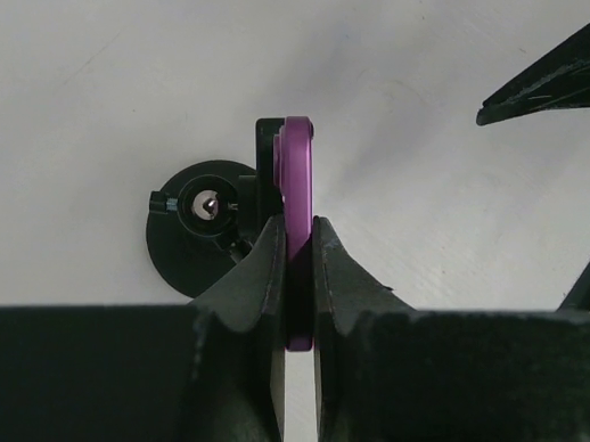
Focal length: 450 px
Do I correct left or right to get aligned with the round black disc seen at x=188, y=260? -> Left.
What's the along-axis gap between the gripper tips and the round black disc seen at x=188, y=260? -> 8.9 centimeters.
